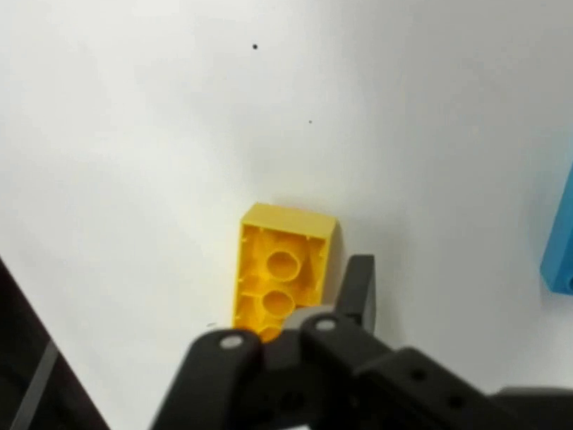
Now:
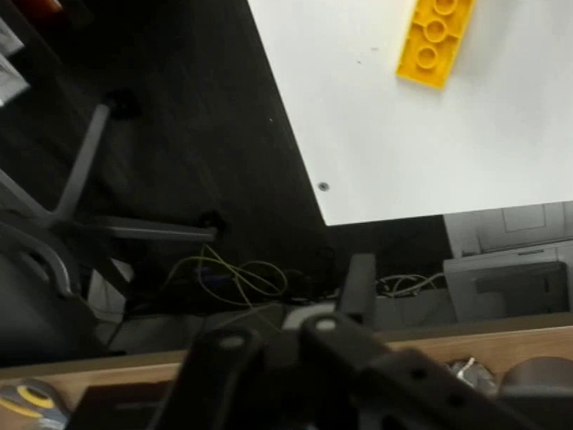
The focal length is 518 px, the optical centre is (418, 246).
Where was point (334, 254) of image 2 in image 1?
out of view
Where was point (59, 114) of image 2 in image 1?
[18, 340]
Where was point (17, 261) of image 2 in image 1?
out of view
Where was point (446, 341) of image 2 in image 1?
out of view
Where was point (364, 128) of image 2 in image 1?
hidden
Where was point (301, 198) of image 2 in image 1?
hidden
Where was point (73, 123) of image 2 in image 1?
[32, 347]
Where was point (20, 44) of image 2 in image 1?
out of view
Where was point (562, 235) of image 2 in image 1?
out of view
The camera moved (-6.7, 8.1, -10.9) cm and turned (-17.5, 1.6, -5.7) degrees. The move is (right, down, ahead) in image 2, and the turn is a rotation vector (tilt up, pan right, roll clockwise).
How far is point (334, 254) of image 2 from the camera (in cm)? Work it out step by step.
Same point in image 1: out of view, so can't triangulate
Estimated depth ~ 152.0 cm
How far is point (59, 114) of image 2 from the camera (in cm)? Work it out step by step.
Same point in image 1: (18, 340)
Lens distortion: small
Corrected for the turn = (18, 340) rotated by (17.5, -1.6, 5.7) degrees = (-7, 139)
Shift in x = -7 - 59 = -66 px
Pixels from centre = -7 - 418 = -425 px
Depth = (focal length * move right - pixels from centre * move ahead) / shift = (518 * (-6.7) - (-425) * (-10.9)) / (-66) = (-3470.6 - 4632.5) / (-66) = -8103.1 / (-66) = 122.8 cm
